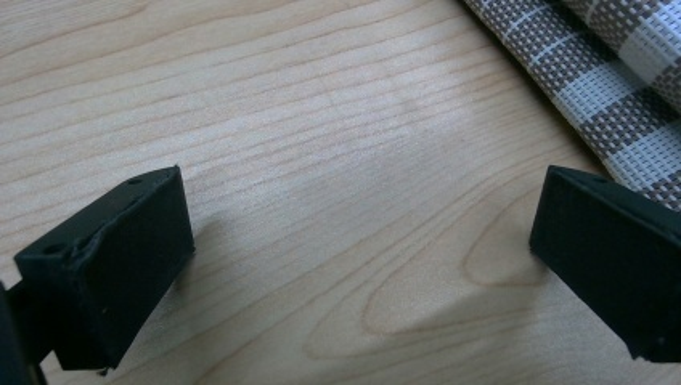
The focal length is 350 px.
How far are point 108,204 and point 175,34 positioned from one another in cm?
8.9

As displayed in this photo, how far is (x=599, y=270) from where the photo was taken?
6.8 cm

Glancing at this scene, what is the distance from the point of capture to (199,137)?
0.370 feet

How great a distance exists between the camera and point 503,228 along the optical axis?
4.08 inches

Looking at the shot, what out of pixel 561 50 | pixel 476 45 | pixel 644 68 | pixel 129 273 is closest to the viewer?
pixel 129 273

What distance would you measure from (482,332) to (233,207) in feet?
0.26

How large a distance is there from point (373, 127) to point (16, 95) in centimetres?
12.1

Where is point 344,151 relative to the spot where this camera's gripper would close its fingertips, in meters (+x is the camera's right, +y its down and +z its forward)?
(-0.003, -0.009, 0.004)

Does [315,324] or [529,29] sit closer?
[315,324]

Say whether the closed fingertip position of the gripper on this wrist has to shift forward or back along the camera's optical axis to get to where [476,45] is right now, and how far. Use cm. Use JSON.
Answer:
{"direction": "forward", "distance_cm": 2.2}

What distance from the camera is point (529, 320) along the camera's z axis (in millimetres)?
94

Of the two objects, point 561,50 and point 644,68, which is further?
point 561,50

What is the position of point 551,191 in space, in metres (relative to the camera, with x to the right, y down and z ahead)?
(0.048, 0.000, 0.078)

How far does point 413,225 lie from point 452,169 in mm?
23

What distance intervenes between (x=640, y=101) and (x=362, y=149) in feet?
0.27

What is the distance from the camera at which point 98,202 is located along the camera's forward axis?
0.07 metres

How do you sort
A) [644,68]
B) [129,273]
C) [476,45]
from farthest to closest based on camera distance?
[476,45] > [644,68] > [129,273]

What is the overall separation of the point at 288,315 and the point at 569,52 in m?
0.12

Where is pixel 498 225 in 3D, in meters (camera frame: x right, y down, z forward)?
(0.047, 0.010, 0.104)

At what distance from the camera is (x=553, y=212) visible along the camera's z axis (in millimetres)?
79

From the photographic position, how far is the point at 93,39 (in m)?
0.13

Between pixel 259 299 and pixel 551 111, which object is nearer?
pixel 259 299

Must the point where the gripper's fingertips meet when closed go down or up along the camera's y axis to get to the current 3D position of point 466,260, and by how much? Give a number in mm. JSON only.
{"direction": "down", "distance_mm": 24}

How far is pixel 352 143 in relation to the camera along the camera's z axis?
113 millimetres

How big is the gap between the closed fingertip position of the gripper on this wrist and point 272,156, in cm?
2.7

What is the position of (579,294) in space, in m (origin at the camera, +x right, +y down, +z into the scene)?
(0.051, 0.022, 0.074)

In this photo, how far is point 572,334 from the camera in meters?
0.09
